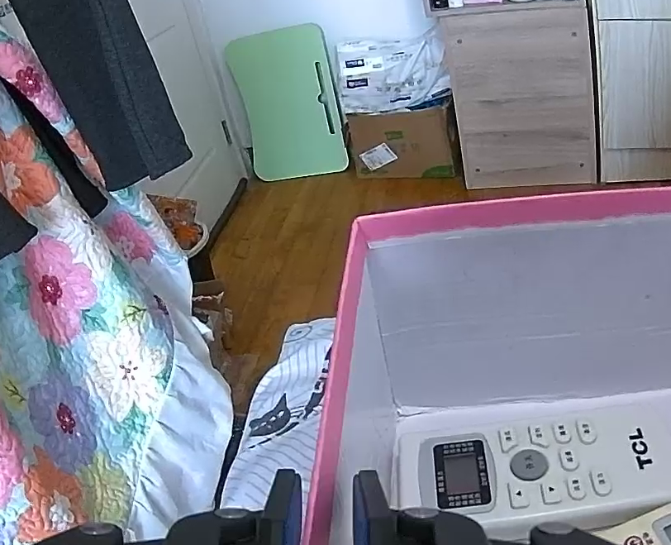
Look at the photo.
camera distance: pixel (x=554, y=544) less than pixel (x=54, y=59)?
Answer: Yes
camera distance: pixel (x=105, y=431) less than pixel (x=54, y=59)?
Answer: No
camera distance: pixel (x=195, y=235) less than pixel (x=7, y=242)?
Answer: No
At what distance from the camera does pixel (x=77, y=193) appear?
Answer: Roughly 37.1in
